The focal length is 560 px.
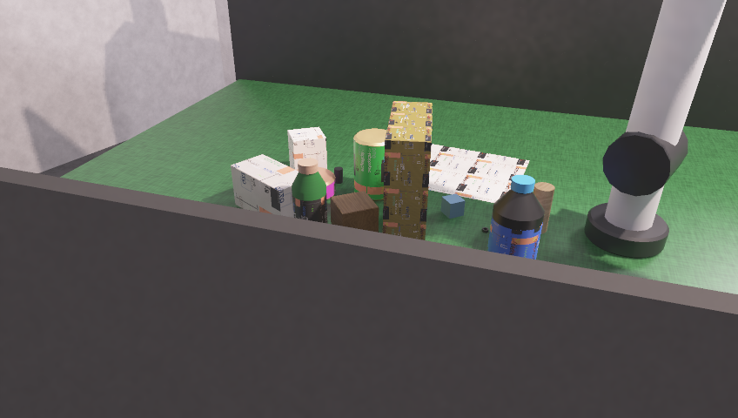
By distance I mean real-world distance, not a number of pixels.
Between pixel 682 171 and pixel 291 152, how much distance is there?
766 millimetres

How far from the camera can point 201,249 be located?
40.7cm

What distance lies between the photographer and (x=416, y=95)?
1.483 meters

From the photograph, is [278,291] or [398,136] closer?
[278,291]

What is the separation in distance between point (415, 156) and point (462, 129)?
60.5cm

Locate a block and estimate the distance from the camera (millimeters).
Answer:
[452,205], 918 millimeters

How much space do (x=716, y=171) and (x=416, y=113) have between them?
27.20 inches

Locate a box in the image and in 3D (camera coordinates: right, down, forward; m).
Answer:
(307, 146), at (-0.112, -0.113, 1.011)

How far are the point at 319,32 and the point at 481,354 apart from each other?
1.264m

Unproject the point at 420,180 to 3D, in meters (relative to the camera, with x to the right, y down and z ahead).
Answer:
(0.068, -0.037, 0.731)

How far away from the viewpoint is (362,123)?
131.6cm

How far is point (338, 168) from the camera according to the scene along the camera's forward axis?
1.030 m

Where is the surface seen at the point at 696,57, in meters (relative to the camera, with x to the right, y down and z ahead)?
(0.414, -0.192, 0.703)

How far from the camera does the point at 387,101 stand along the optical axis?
1.458 meters

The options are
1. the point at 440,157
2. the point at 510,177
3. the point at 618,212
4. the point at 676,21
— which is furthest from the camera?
the point at 440,157

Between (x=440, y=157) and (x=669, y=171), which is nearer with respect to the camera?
(x=669, y=171)

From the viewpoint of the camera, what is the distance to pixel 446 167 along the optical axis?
1.103 meters

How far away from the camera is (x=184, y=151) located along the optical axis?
1.160 metres

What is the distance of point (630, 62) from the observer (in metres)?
1.289

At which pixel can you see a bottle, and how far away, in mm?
(309, 192), 816 mm
